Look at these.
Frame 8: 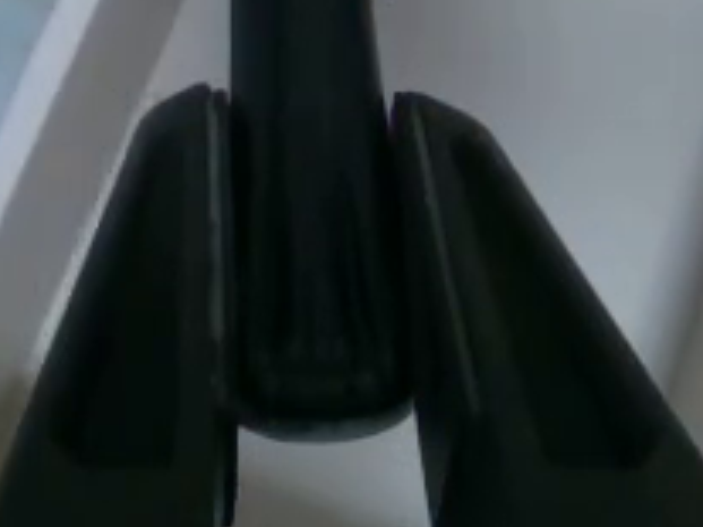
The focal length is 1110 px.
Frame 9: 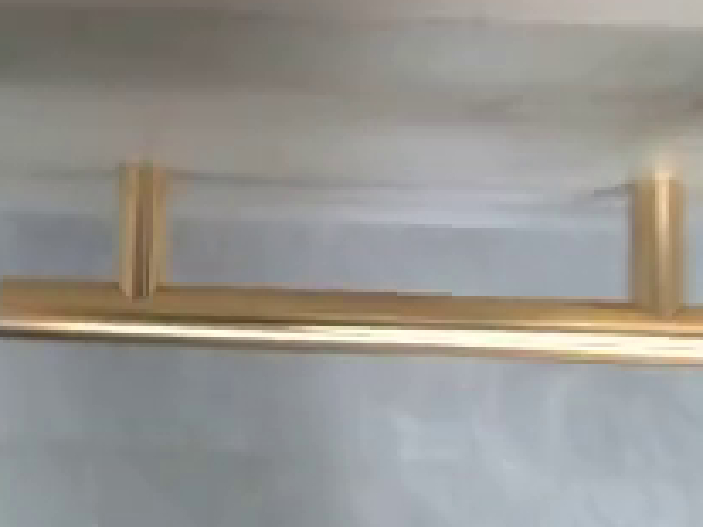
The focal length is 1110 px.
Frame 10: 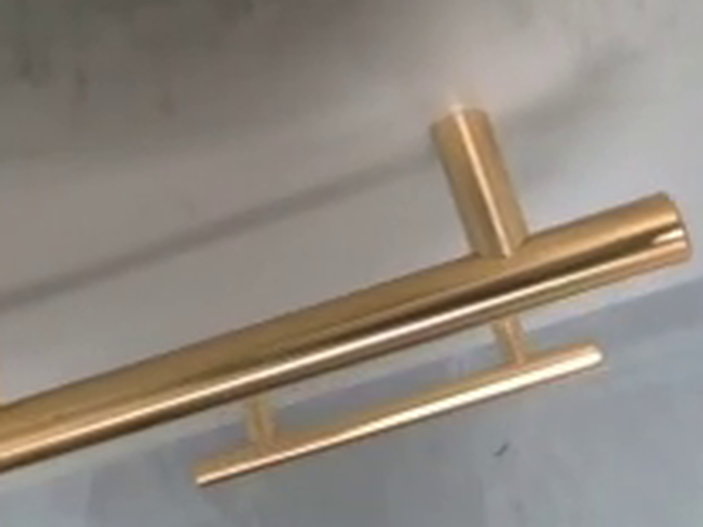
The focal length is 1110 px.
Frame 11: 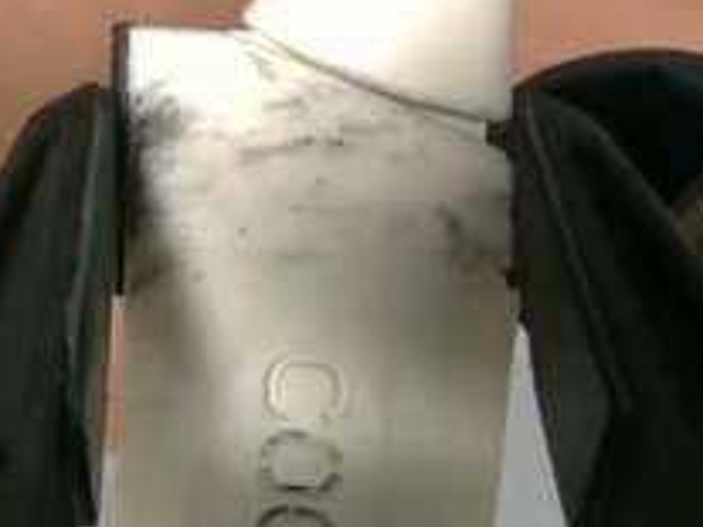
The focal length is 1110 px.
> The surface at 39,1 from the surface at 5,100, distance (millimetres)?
105 millimetres
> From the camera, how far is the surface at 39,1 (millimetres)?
723 millimetres
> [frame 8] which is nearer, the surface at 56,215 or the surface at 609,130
The surface at 56,215
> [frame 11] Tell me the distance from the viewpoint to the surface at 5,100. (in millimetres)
653 millimetres
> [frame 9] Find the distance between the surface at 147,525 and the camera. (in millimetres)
619 millimetres
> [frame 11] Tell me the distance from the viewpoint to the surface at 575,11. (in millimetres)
705 millimetres
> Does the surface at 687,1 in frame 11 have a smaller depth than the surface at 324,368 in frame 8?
No
